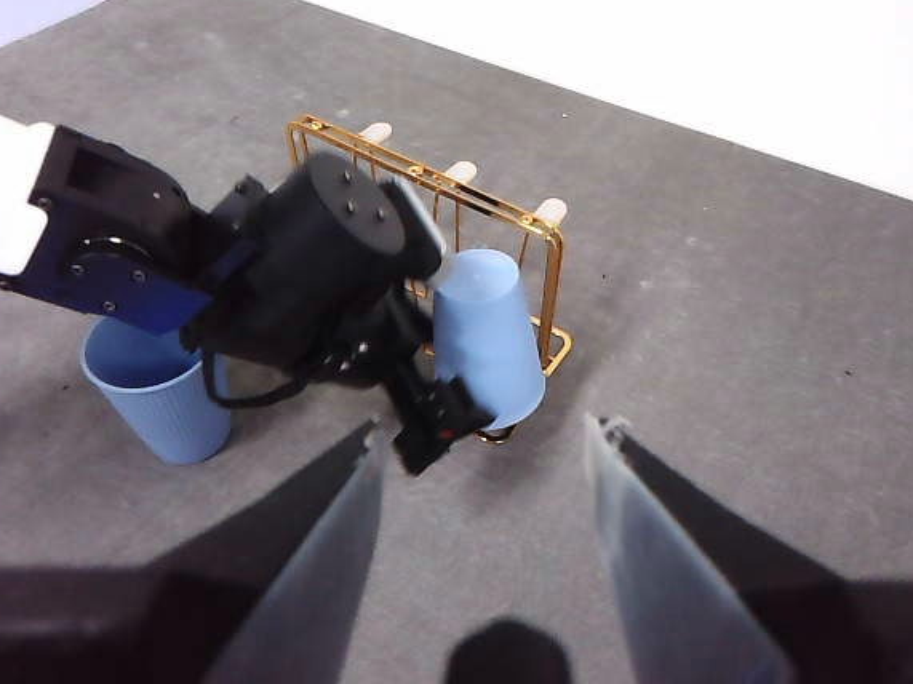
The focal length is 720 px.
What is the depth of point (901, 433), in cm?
57.1
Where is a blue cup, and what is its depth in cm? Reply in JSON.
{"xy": [483, 339], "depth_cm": 42.2}
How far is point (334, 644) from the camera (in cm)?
10.2
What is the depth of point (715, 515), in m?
0.095
